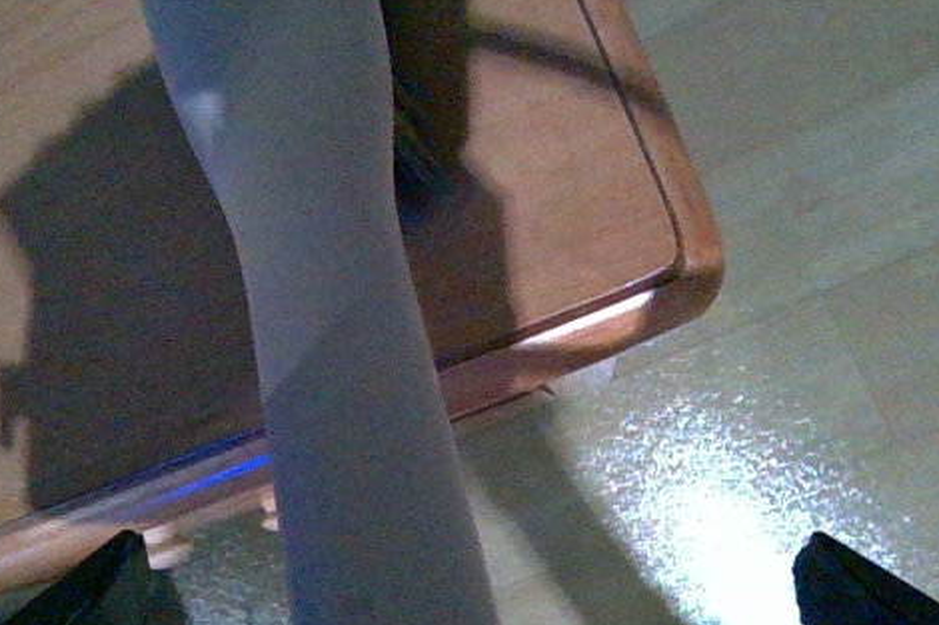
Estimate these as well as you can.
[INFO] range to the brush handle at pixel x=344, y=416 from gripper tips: 0.024 meters.
